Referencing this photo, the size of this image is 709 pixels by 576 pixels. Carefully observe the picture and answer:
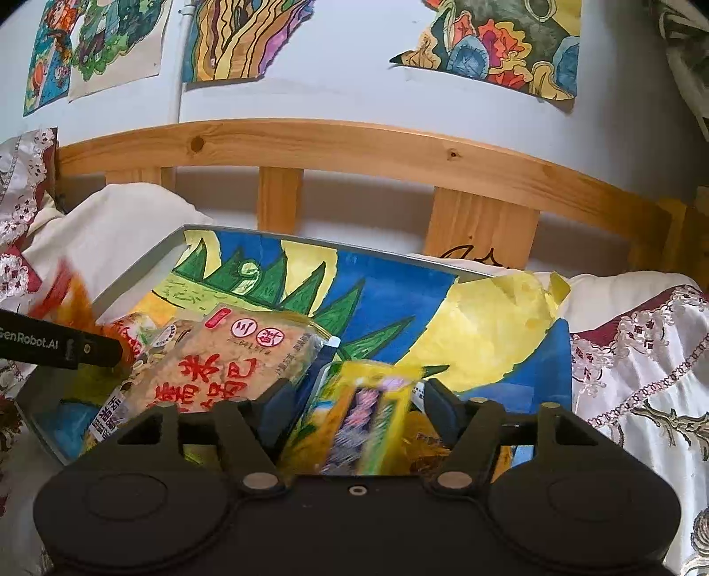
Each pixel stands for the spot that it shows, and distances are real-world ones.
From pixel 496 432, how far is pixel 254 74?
0.451 metres

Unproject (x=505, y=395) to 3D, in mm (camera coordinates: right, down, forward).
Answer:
(93, 57, 190)

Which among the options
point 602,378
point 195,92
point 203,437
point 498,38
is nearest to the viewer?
point 203,437

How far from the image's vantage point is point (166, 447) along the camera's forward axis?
0.200ft

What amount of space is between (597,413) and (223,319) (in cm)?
25.4

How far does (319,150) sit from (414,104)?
133 millimetres

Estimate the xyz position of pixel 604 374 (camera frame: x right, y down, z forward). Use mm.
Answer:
(181, 51, 192)

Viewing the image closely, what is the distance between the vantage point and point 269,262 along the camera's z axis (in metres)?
0.286

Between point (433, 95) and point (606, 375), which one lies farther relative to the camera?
point (433, 95)

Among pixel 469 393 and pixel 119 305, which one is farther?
pixel 119 305

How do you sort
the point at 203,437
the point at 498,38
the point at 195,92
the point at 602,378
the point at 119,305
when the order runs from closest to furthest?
1. the point at 203,437
2. the point at 602,378
3. the point at 119,305
4. the point at 498,38
5. the point at 195,92

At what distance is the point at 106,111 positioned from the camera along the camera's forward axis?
1.173 ft

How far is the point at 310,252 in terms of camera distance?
28.0 centimetres

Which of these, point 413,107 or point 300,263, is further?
point 413,107

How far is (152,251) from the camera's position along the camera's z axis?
274mm

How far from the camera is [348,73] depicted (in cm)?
32.6

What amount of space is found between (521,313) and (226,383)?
7.93 inches

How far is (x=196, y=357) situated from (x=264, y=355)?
4.0 centimetres

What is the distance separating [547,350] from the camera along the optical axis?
0.627 ft

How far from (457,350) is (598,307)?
0.142m

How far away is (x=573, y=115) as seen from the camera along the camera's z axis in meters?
0.302

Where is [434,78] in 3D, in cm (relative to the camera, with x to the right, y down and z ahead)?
(8.8, -26.8, 31.6)

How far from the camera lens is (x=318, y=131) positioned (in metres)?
0.301
